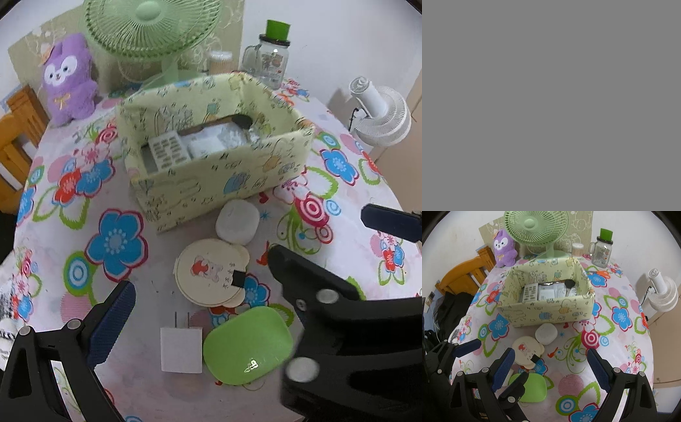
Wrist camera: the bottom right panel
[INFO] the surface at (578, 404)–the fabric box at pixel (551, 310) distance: 0.22 meters.
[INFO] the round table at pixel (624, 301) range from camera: 0.27 meters.
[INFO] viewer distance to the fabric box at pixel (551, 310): 0.19 meters.
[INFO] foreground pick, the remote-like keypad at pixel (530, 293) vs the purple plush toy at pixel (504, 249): The remote-like keypad.
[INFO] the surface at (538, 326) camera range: 0.26 meters.
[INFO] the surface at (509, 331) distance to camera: 0.26 meters.
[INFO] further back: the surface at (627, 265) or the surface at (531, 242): The surface at (627, 265).
